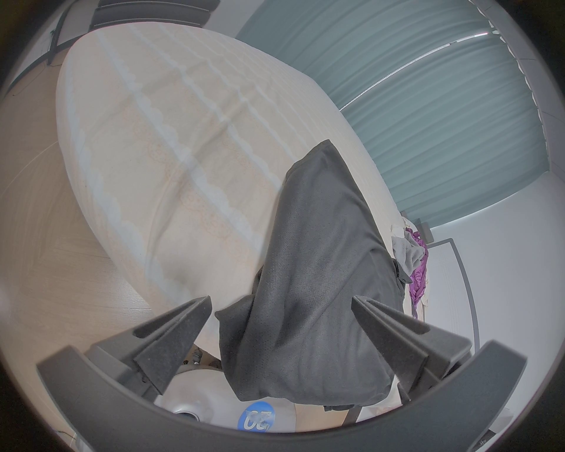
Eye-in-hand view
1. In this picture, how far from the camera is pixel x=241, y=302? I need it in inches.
4.3 in
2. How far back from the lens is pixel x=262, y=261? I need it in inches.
5.4 in
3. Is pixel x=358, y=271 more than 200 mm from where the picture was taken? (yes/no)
Yes
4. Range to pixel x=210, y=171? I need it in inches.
5.1 in
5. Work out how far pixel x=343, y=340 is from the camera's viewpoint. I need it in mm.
168 mm
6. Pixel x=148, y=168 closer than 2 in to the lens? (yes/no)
No
